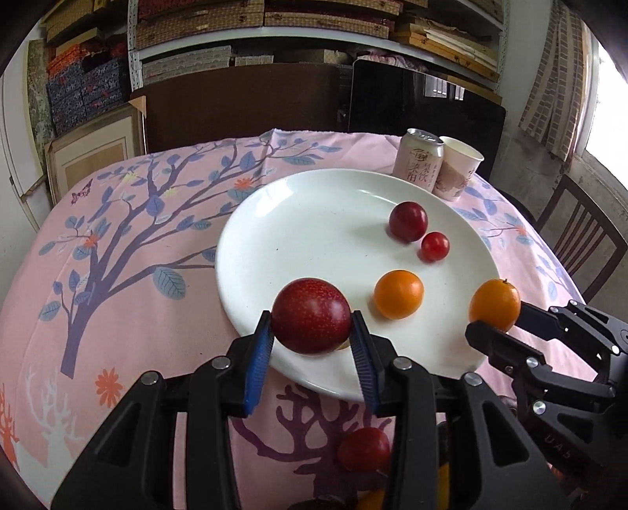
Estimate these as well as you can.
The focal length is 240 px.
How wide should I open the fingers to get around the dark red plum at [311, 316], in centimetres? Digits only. 3.7
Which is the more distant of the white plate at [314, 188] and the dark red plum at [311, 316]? white plate
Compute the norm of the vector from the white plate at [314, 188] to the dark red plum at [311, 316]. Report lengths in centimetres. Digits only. 19.9
